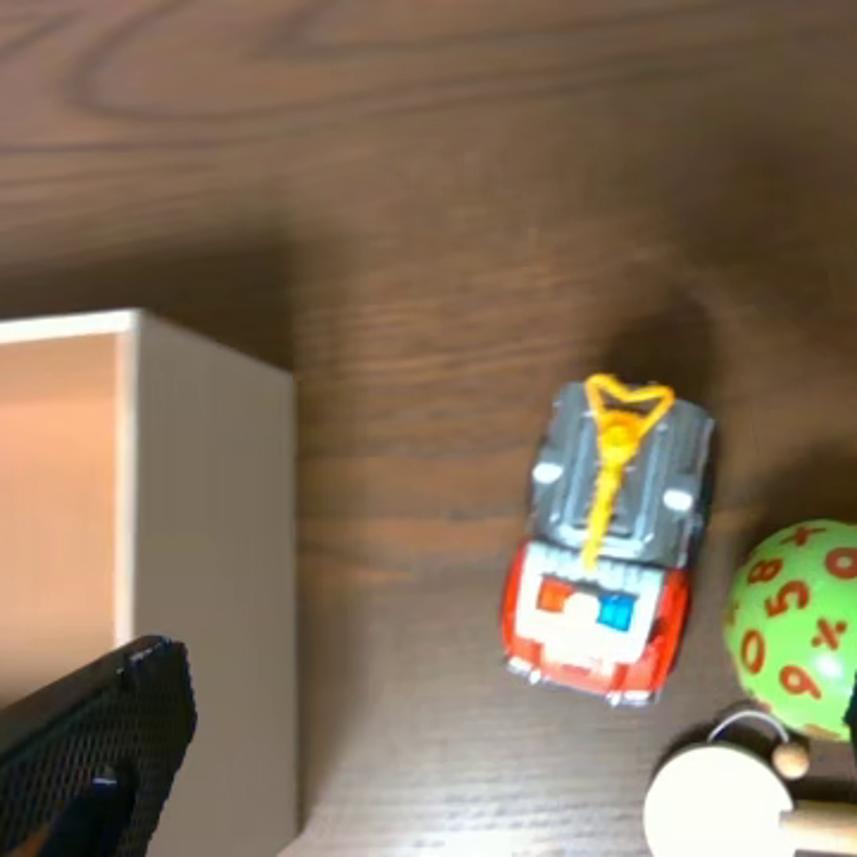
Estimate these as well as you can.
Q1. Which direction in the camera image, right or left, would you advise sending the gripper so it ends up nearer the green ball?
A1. Right.

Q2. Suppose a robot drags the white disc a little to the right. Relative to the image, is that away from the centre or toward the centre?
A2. Away from the centre.

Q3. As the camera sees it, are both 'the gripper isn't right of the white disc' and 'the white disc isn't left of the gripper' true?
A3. Yes.

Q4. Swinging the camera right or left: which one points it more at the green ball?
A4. Right.

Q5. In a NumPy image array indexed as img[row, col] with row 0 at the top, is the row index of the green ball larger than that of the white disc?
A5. No.

